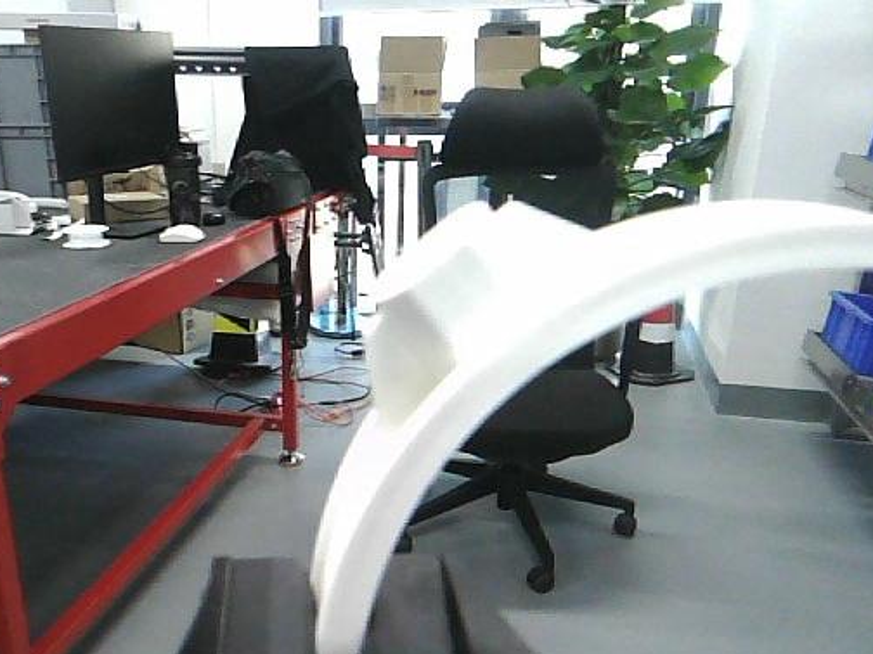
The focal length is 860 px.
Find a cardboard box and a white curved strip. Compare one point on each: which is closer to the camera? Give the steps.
Cardboard box: at (409, 90), depth ≈ 325.1 cm
White curved strip: at (504, 289), depth ≈ 9.2 cm
Compare the depths: 9.2 < 325.1
Closer: white curved strip
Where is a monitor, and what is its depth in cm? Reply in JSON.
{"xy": [109, 76], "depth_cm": 192.1}
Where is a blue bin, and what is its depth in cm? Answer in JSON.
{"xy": [856, 329], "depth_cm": 224.1}
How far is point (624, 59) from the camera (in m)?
3.02
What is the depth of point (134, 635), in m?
1.81
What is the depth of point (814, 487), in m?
2.37
